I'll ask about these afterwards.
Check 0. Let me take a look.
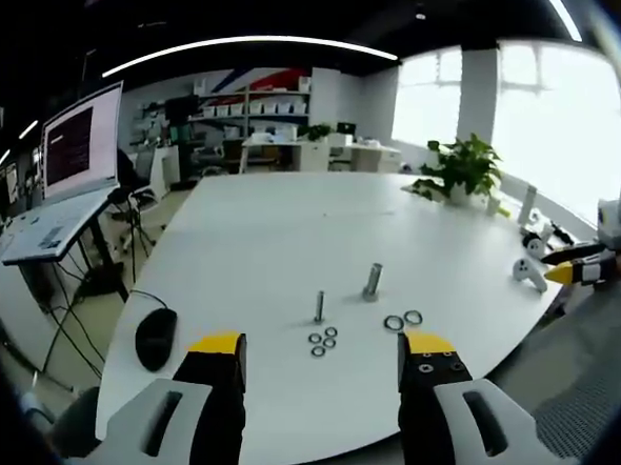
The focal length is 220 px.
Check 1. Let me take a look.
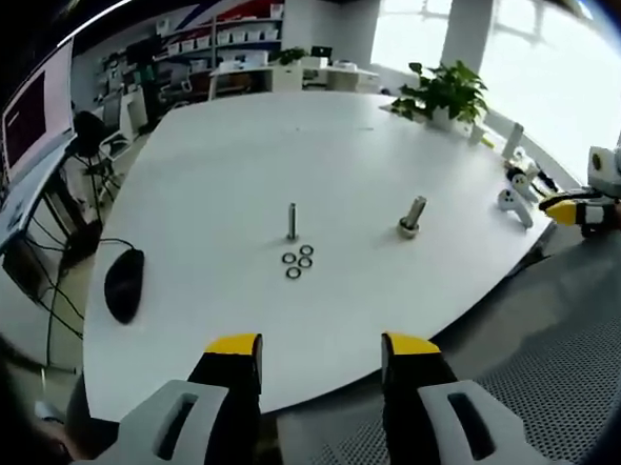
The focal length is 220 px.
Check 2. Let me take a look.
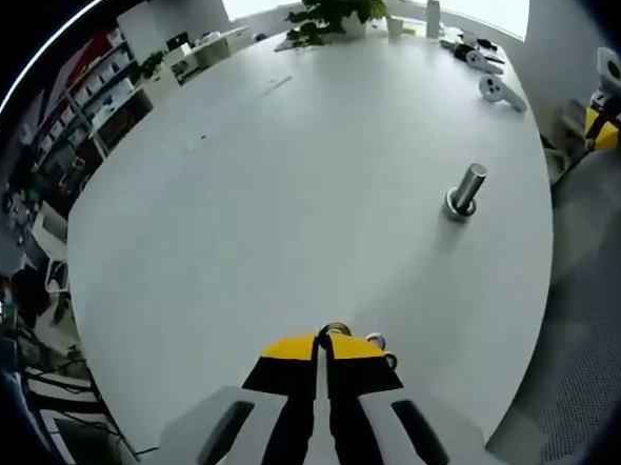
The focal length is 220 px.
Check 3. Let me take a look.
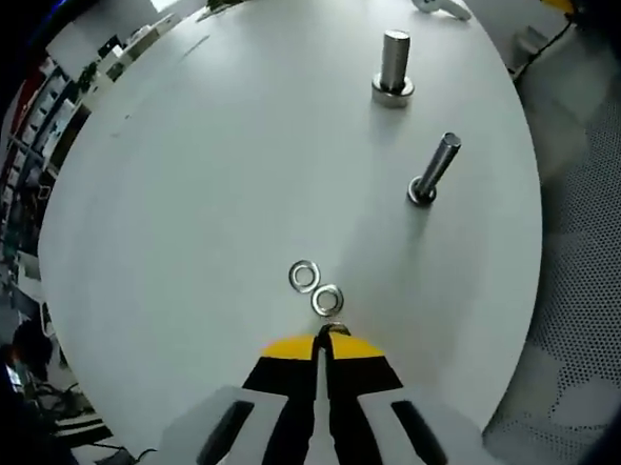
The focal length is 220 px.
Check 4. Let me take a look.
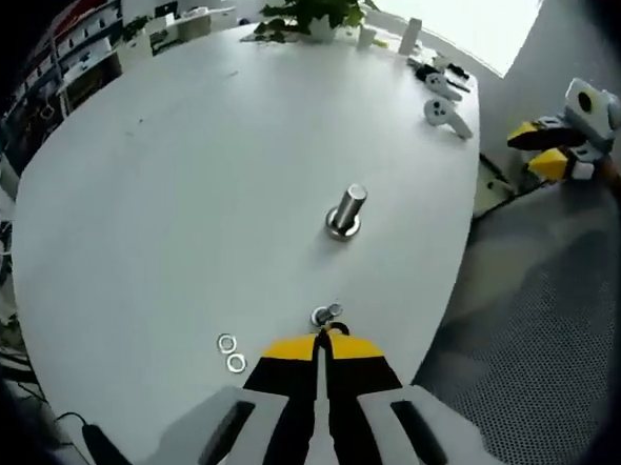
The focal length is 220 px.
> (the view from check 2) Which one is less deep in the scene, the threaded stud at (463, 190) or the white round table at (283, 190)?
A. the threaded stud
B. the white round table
A
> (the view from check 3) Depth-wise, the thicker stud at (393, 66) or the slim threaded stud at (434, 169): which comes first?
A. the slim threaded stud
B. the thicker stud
A
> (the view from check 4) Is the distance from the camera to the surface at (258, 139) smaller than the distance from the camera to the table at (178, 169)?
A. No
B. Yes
A
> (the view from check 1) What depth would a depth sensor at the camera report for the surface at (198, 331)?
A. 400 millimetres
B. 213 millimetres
B
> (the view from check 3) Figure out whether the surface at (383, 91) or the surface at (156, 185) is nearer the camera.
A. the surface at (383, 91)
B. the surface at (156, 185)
A
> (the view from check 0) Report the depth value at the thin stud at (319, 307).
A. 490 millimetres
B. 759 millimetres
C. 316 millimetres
C
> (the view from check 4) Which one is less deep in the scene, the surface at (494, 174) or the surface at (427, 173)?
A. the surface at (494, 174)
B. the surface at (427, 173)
B
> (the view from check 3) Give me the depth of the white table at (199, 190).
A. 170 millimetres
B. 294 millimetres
A
